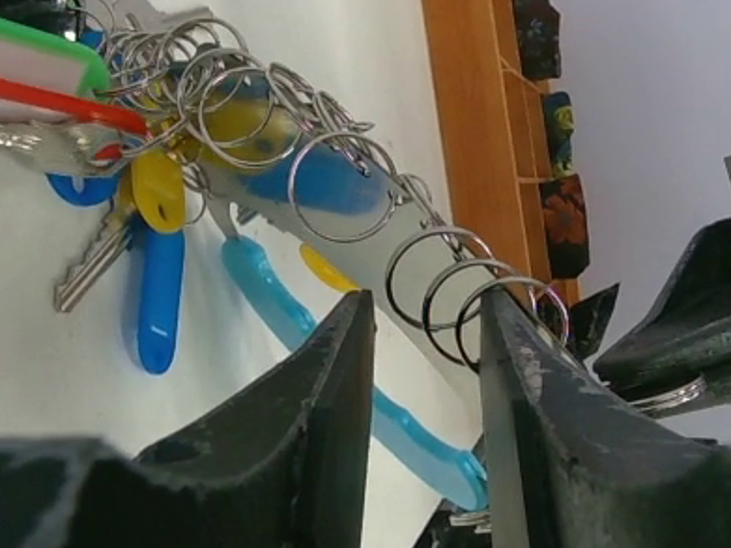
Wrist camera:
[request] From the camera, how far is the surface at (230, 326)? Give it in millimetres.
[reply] It's 249 mm away.
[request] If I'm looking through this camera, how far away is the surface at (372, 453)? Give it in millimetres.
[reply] Roughly 345 mm from the viewpoint.
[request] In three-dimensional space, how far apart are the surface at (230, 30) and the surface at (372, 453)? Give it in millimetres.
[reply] Around 196 mm.
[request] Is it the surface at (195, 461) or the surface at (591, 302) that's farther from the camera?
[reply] Looks like the surface at (591, 302).
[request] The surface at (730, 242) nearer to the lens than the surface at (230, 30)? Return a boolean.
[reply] true
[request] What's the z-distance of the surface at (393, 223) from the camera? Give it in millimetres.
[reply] Looks like 166 mm.
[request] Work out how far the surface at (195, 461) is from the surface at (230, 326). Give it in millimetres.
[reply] Estimated: 178 mm.
